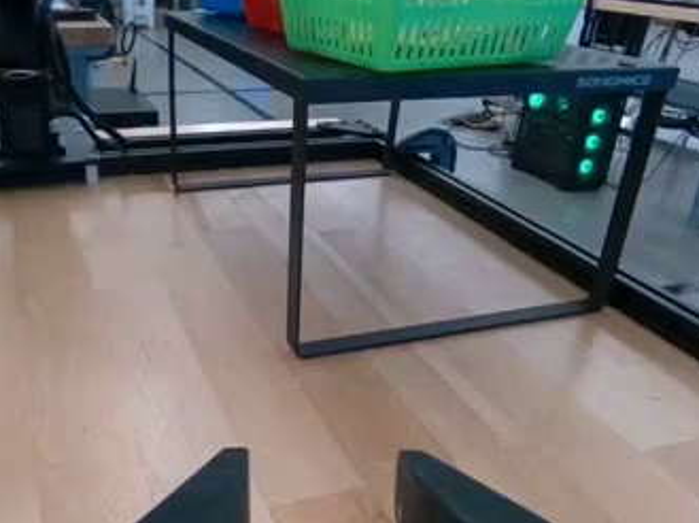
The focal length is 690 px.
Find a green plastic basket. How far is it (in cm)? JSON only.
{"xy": [389, 26], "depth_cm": 32.0}
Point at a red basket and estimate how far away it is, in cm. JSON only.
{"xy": [262, 22], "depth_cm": 47.0}
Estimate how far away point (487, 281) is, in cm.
50.3
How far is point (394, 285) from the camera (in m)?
0.49
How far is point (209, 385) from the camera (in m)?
0.38
